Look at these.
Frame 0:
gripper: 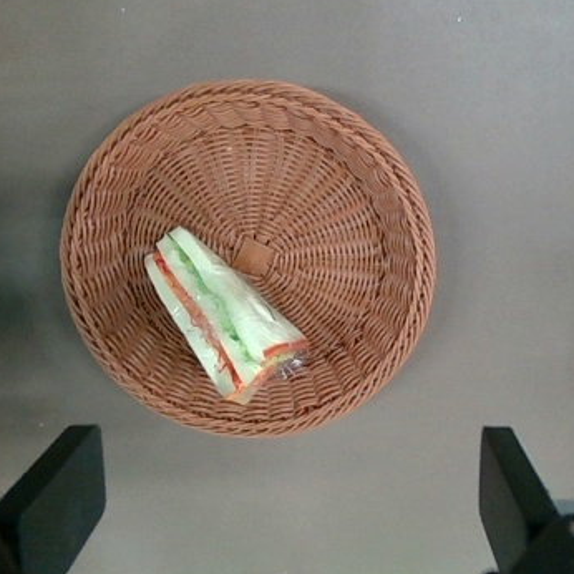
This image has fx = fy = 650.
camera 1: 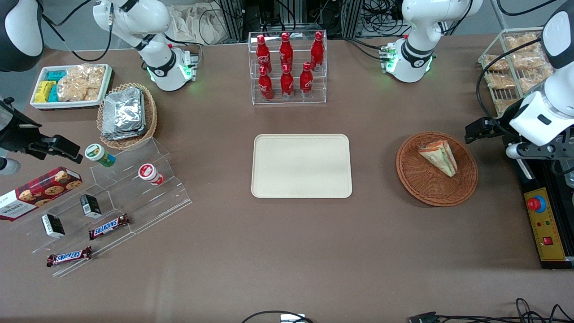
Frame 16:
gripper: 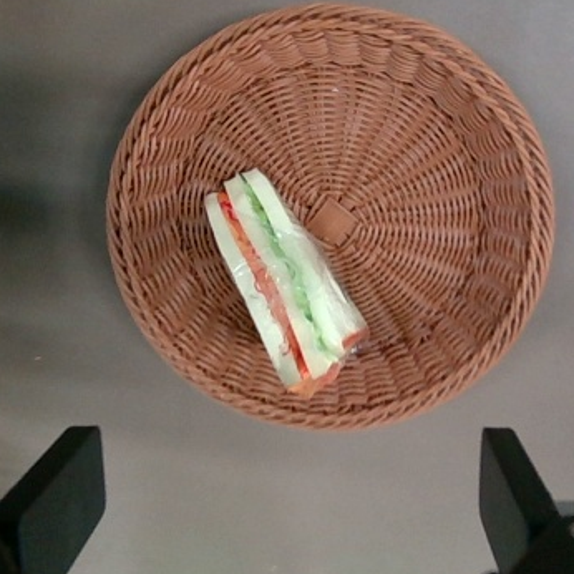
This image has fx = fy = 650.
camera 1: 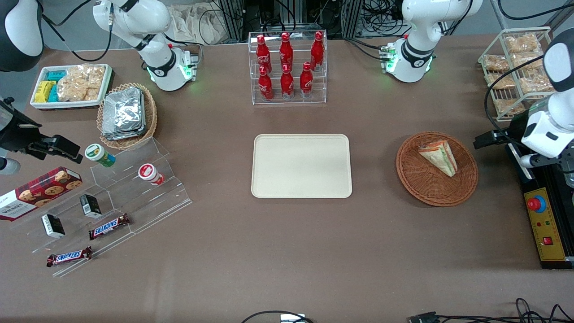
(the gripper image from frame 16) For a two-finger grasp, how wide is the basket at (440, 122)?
The basket at (440, 122): about 29.4 cm.
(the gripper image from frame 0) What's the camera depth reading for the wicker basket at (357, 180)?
Roughly 53.5 cm.
